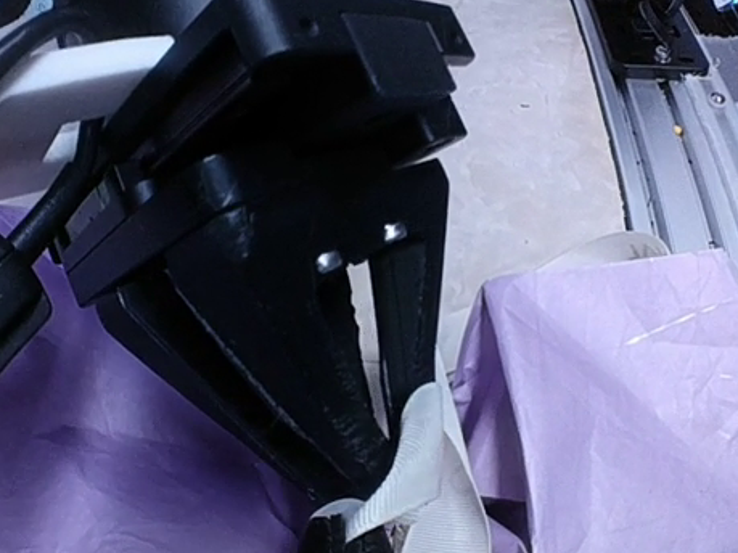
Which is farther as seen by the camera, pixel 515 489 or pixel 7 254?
pixel 515 489

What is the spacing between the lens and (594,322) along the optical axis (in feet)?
0.526

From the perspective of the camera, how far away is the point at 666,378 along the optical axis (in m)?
0.153

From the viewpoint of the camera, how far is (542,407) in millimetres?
145

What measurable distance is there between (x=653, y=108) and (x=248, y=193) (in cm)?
30.3

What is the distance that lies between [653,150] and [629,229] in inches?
2.37

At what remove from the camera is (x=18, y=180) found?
9.0cm

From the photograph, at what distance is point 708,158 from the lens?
27.6 centimetres

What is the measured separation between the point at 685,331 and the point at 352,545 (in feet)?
0.415

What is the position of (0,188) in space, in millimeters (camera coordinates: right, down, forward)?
(-67, -16, 87)

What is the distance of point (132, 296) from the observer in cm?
10.5

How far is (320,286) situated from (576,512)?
9.0cm

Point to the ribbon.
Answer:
[439, 547]

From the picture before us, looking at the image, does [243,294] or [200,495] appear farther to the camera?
[200,495]

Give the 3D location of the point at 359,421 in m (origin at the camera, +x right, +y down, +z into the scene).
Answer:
(-0.002, 0.028, 0.105)

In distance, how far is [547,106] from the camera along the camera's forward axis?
1.045 ft

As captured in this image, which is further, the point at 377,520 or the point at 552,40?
the point at 552,40

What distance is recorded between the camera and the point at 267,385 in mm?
99
